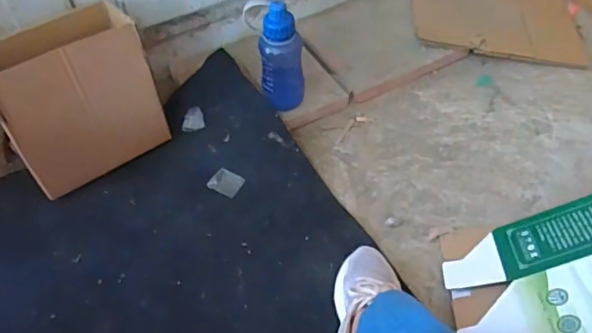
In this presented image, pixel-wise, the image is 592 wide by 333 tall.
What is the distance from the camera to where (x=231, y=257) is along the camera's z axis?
0.839 meters

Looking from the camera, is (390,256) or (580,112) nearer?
(390,256)

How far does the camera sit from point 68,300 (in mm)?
795

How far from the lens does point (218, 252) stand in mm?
844

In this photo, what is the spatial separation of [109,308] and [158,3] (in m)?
0.549

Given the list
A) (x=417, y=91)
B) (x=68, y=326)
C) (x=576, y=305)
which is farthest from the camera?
(x=417, y=91)

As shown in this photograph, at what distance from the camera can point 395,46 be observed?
1.107 meters

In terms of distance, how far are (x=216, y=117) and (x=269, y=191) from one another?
0.622 feet

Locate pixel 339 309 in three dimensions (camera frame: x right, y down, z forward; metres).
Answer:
(0.066, 0.217, 0.772)

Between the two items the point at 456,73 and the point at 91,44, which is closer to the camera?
the point at 91,44

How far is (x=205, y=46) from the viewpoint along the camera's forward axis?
1.113 meters

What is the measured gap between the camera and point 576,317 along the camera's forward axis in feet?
2.165

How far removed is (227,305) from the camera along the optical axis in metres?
0.788

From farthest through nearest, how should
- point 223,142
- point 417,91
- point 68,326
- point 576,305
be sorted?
point 417,91
point 223,142
point 68,326
point 576,305

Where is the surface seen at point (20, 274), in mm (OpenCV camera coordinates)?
(-453, 178, 824)

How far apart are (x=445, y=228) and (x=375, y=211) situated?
0.120 m

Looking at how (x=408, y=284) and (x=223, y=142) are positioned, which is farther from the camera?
(x=223, y=142)

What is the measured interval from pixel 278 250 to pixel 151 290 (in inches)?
8.44

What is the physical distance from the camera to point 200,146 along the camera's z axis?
0.968 m

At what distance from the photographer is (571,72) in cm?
108.8

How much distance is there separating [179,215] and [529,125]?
0.693m

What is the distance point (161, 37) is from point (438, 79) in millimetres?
593

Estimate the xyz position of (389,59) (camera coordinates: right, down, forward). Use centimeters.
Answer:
(19.9, -22.7, 109.0)
